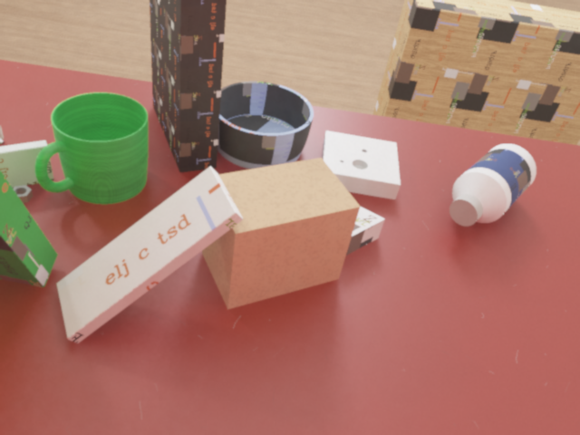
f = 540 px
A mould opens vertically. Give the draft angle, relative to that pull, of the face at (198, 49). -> 0°
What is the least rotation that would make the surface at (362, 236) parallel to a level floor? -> 90°
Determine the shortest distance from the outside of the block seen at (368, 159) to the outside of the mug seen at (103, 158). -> 0.182 m
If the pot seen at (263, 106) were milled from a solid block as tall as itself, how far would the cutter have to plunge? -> 0.042 m
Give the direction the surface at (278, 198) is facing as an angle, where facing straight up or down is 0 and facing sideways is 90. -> 0°
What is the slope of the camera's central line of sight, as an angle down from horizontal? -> 41°
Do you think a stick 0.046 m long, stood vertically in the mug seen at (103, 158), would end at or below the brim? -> yep
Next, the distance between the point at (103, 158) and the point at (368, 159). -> 0.283 m
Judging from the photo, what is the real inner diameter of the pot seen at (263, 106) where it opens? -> 0.107 m
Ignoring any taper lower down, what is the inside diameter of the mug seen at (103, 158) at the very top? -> 0.082 m
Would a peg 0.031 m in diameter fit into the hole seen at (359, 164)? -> nope
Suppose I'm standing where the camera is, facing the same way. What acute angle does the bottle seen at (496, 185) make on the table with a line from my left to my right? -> 49°
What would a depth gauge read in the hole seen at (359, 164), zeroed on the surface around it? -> 0.008 m
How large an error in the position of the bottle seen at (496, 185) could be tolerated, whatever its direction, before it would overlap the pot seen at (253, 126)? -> 0.168 m
